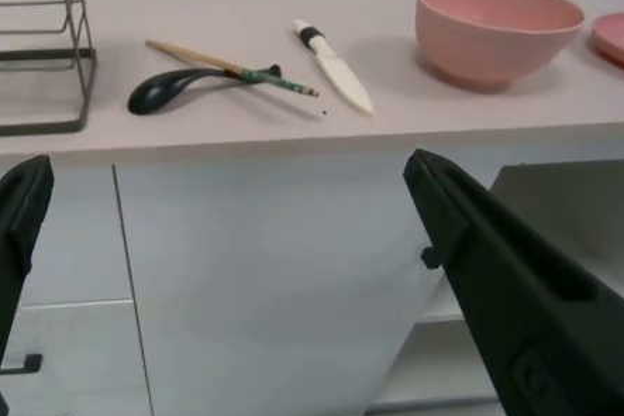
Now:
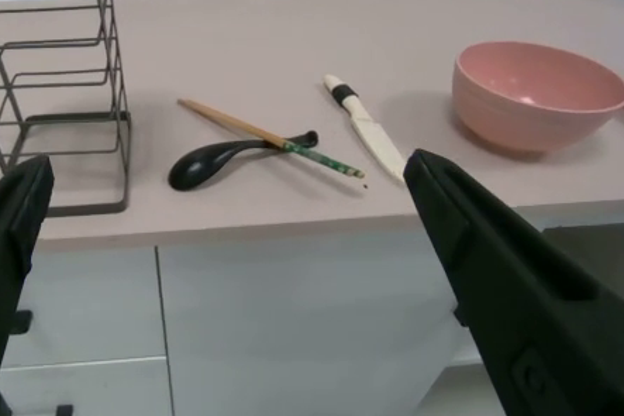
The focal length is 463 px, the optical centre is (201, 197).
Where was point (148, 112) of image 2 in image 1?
[116, 51]
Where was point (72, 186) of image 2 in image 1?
[32, 111]
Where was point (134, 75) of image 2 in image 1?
[102, 19]
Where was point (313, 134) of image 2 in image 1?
[276, 68]
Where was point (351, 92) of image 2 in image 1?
[317, 33]
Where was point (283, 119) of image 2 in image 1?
[248, 55]
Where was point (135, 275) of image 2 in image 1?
[95, 202]
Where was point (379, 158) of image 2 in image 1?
[341, 89]
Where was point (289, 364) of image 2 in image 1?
[259, 311]
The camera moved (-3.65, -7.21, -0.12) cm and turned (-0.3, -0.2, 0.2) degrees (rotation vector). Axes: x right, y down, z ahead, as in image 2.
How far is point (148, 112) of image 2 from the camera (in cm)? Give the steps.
Same point in image 1: (116, 51)
Lens distortion: small
With the camera's turn undone = (116, 51) rotated by (0.3, 0.2, -0.2) degrees = (117, 49)
Disparity in y = 49 - 112 = -63 px
Pixels from centre = 49 - 197 = -148 px
Depth = (focal length × move down - pixels from centre × move ahead) / disparity = (463 × (-7.21) - (-148) × (-0.12)) / (-63) = (-3338.23 - 17.76) / (-63) = -3355.99 / (-63) = 53.3 cm
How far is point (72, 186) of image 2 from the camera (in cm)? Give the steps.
Same point in image 1: (32, 111)
Lens distortion: small
With the camera's turn undone = (32, 111) rotated by (0.3, 0.2, -0.2) degrees = (33, 109)
Disparity in y = 109 - 186 = -77 px
Pixels from centre = 109 - 197 = -88 px
Depth = (focal length × move down - pixels from centre × move ahead) / disparity = (463 × (-7.21) - (-88) × (-0.12)) / (-77) = (-3338.23 - 10.56) / (-77) = -3348.79 / (-77) = 43.5 cm
